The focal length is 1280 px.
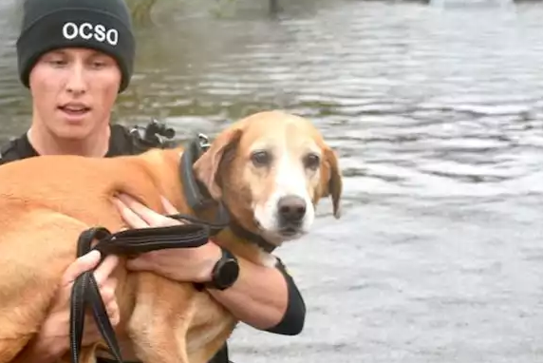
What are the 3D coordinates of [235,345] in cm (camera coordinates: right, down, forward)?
(-19, 87, 678)

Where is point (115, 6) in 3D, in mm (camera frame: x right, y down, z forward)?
(-447, -502, 3656)

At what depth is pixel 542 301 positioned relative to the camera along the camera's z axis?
7184mm

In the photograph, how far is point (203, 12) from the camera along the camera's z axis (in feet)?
72.8

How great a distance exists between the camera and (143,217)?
10.5 ft

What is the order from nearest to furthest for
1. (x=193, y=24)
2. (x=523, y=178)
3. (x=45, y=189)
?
1. (x=45, y=189)
2. (x=523, y=178)
3. (x=193, y=24)

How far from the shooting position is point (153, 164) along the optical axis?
11.5ft

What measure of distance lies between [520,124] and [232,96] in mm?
3093

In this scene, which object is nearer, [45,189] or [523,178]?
[45,189]

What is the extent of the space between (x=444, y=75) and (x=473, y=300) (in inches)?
304

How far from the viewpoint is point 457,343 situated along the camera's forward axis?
662cm

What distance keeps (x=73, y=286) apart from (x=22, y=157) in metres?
0.82

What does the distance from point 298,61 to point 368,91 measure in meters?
2.40

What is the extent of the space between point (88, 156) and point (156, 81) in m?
11.2

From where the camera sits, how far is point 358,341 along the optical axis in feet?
21.9

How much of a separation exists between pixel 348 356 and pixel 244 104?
664cm

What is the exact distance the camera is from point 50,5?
357cm

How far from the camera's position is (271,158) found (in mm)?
3454

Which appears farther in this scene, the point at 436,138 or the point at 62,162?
the point at 436,138

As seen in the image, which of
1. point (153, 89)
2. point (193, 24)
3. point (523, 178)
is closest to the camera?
point (523, 178)

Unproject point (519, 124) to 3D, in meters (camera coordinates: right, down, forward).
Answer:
(2.24, -0.51, 11.85)

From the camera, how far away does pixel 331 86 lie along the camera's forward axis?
14088mm

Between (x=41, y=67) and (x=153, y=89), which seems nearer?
(x=41, y=67)
